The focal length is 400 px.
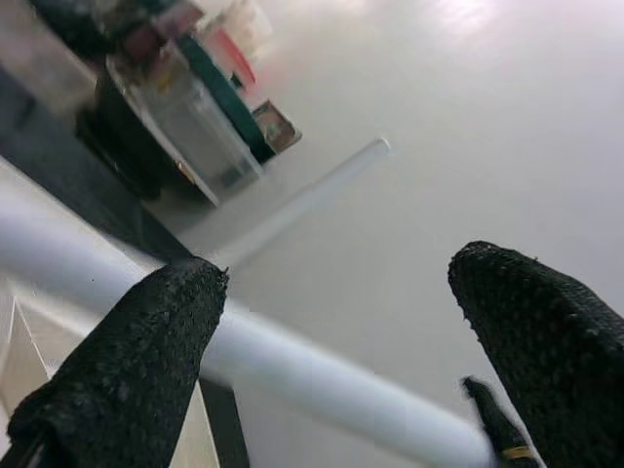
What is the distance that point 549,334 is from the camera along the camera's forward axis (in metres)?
0.068

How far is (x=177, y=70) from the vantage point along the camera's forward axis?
92.6 centimetres

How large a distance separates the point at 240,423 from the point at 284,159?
63.8cm

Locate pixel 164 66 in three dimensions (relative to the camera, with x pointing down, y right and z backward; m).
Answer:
(-0.428, -0.387, -1.014)

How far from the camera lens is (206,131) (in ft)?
2.964

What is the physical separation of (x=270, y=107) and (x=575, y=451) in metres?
1.183

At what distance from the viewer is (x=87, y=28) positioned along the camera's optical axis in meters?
1.002

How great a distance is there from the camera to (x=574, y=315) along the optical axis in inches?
2.62

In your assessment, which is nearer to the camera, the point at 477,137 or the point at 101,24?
the point at 477,137

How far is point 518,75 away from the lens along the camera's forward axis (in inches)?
33.80

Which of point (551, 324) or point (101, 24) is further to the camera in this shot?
point (101, 24)

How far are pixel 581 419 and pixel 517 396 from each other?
13 millimetres

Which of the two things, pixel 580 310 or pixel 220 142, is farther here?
pixel 220 142

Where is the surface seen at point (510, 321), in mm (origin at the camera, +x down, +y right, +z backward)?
(17, 39, -78)

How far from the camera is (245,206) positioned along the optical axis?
3.169ft

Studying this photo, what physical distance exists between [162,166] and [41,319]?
0.665 metres

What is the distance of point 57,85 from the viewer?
1.000 meters
